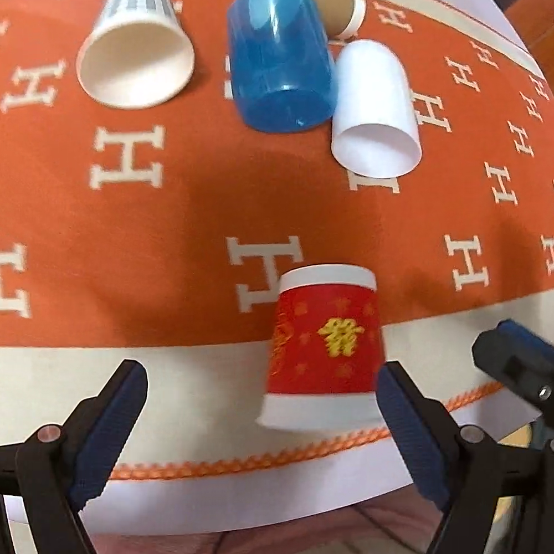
Input: How wide must the gripper open to fit around the red paper cup near (328,356) in inches? Digits only.
Output: 2.1
Input: Given the red paper cup near (328,356) and the white cup near (137,56), return the one closer to the camera.
Output: red paper cup
Input: How far is it from the white cup near (137,56) over to the red paper cup near (328,356) in inches? Digits only.
Output: 8.1
